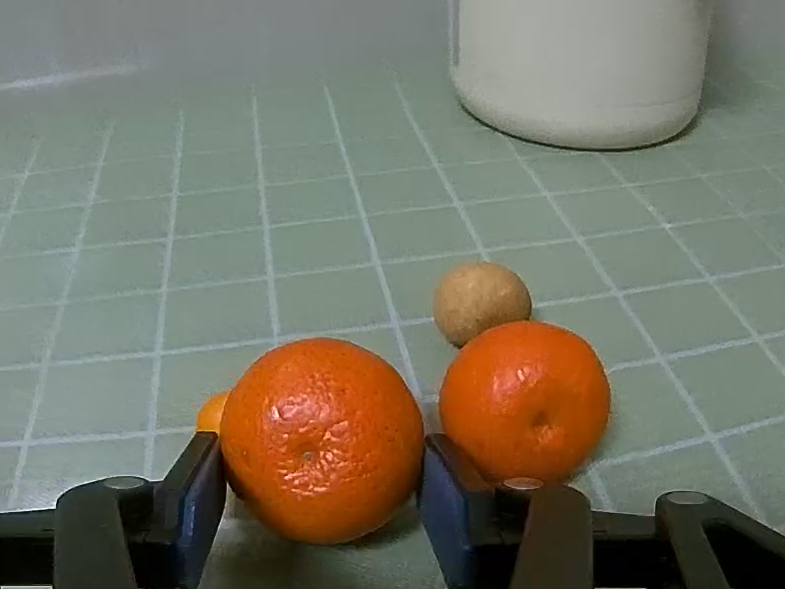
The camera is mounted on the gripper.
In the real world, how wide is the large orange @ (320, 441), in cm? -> approximately 3.9 cm
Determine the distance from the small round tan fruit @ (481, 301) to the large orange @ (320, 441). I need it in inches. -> approximately 3.4 in
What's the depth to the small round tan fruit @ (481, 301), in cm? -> approximately 20.8 cm
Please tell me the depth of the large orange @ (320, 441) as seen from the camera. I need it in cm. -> approximately 13.8 cm
